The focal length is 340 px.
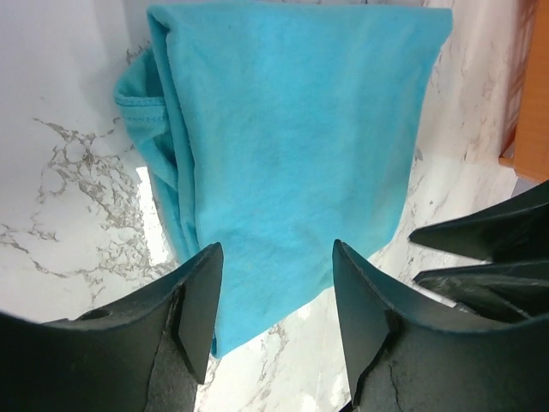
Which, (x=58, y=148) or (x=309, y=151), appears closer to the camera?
(x=58, y=148)

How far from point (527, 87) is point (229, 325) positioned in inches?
17.35

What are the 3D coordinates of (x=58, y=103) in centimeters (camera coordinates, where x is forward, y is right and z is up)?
(13.6, -9.0, 4.3)

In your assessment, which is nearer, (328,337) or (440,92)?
(440,92)

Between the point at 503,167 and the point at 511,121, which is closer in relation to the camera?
the point at 511,121

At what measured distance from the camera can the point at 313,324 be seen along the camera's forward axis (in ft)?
1.120

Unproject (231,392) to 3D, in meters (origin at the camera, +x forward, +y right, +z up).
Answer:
(0.295, -0.043, -0.164)

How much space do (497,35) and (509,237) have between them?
247 millimetres

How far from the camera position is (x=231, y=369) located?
28.1 centimetres

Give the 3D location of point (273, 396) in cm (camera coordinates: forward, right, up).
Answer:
(34.6, -0.6, -19.5)

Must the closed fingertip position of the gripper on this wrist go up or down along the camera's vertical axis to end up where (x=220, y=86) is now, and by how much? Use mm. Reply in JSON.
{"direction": "up", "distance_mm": 75}

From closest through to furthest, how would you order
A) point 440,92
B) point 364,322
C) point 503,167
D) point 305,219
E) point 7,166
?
point 364,322 → point 7,166 → point 305,219 → point 440,92 → point 503,167

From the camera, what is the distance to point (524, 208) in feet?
0.729

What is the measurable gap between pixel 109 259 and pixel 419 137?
0.294 m

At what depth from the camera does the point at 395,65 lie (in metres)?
0.234

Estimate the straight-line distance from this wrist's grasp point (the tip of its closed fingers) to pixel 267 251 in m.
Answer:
0.066

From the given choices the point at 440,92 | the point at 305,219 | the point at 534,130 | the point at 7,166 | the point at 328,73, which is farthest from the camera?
the point at 534,130

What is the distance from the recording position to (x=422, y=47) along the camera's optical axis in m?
0.239

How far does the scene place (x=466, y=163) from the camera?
17.22 inches

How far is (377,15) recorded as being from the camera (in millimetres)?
207

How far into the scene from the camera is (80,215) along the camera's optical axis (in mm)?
158

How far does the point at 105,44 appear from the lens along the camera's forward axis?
0.457ft

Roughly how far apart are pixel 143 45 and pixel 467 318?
0.521 ft

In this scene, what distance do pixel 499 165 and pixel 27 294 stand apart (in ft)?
1.994

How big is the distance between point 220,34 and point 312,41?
0.060m

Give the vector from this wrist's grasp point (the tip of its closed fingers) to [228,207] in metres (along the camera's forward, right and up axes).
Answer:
(0.034, -0.026, 0.019)

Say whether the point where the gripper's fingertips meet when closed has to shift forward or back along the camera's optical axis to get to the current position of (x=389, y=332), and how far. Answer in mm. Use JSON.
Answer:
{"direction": "back", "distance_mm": 76}
